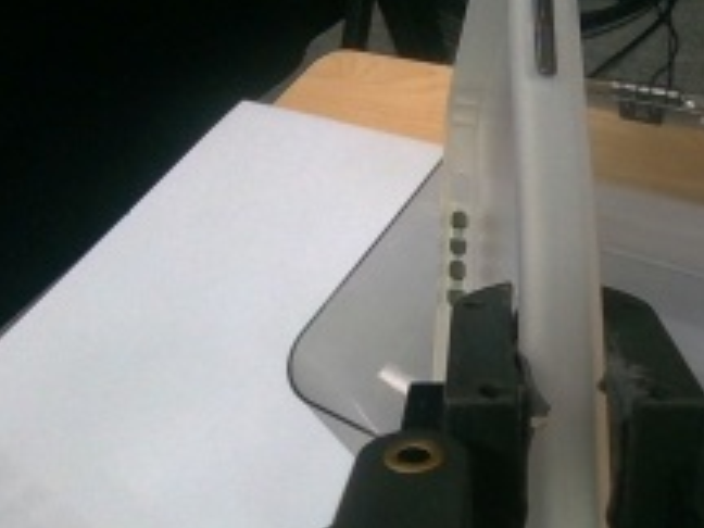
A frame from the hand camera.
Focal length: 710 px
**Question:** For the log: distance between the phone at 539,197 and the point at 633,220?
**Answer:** Approximately 28.7 cm.

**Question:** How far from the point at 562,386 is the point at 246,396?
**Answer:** Approximately 31.2 cm.

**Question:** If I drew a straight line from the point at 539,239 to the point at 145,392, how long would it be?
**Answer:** Approximately 35.3 cm.

